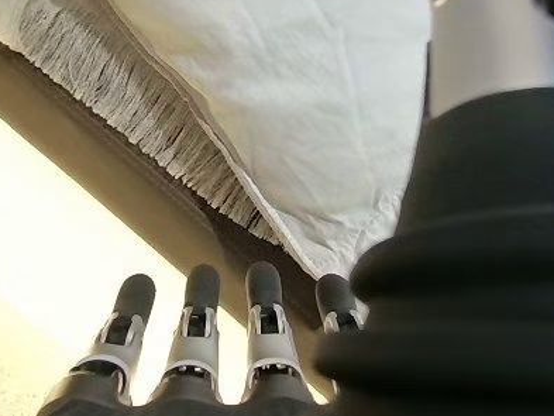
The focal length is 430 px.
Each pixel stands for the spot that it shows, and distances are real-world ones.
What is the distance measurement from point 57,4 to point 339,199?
180mm

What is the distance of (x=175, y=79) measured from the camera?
209 mm

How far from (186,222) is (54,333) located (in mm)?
163

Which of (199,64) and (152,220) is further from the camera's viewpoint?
(152,220)

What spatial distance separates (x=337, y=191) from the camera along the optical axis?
222mm

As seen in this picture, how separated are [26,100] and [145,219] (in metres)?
0.10

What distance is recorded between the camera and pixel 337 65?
188 millimetres

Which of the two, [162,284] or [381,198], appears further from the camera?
[162,284]

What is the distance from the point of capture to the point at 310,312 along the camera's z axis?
28.8 centimetres

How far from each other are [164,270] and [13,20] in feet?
0.68

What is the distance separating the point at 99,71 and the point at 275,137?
4.10 inches

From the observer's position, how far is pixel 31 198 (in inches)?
13.63

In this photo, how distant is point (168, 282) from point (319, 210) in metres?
0.17

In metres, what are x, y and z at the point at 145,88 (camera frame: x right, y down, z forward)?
(-0.072, -0.066, 0.222)

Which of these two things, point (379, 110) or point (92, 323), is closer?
point (379, 110)

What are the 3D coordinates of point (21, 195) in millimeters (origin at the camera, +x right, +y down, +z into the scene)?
(-218, -10, 343)

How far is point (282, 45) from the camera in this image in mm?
186

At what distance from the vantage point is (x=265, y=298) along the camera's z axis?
4.77 inches

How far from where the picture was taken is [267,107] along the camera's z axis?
201 millimetres

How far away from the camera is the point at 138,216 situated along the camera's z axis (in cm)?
27.9

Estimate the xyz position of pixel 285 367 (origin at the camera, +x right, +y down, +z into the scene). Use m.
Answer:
(0.001, 0.035, 0.099)
